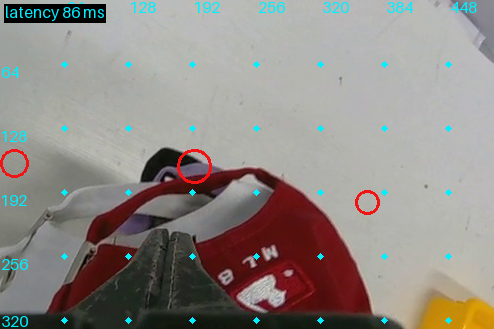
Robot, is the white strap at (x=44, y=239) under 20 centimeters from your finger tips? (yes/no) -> yes
